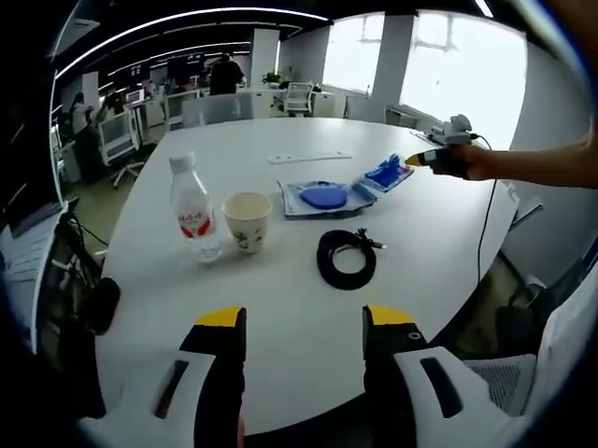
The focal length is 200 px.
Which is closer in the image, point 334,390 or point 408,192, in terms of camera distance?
point 334,390

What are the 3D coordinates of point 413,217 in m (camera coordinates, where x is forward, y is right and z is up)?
(0.433, 0.267, 0.011)

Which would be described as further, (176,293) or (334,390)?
(176,293)

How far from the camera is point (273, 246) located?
32.7 centimetres

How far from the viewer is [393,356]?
60 millimetres

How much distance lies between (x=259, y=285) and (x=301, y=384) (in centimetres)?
15.1

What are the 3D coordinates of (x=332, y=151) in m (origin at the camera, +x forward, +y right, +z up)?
(0.678, 0.100, 0.255)

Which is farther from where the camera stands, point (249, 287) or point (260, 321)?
point (249, 287)

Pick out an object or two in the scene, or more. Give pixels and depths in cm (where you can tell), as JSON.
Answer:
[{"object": "blue plastic bag", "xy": [341, 193], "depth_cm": 44.8}, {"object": "white round table", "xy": [280, 299], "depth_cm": 25.7}, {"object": "water bottle", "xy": [193, 207]}, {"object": "white power strip", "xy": [310, 158], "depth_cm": 61.3}, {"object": "paper cup", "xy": [248, 221], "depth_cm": 25.7}, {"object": "black cord", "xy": [485, 224]}]

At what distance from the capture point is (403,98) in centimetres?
227.4

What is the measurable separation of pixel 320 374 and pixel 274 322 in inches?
3.61

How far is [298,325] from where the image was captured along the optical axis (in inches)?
9.12

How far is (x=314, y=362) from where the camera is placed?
0.639 feet

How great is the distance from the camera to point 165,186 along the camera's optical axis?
1.415 feet

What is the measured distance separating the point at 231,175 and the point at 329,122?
2.601 ft

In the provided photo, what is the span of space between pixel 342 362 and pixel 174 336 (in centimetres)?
22.1

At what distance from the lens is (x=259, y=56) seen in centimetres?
399.9

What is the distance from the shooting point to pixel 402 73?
2.056m
